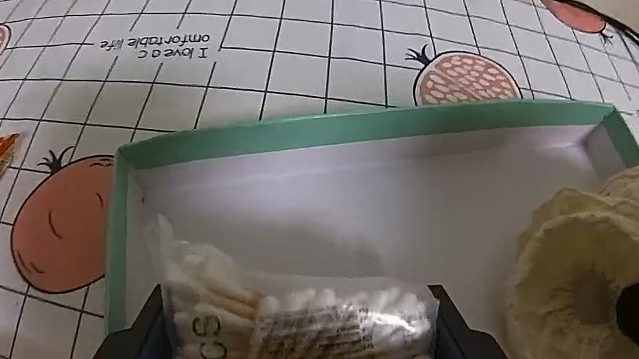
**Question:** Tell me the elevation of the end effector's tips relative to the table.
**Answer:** 2.3 centimetres.

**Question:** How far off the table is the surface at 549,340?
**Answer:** 1.7 centimetres.

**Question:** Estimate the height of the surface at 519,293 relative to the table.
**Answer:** 2.2 centimetres.

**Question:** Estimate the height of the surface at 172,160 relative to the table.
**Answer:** 2.2 centimetres.

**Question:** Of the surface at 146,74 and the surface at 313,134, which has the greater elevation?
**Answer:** The surface at 313,134.

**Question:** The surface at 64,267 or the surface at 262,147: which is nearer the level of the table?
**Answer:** The surface at 64,267.

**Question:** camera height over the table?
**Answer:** 15.4 centimetres.

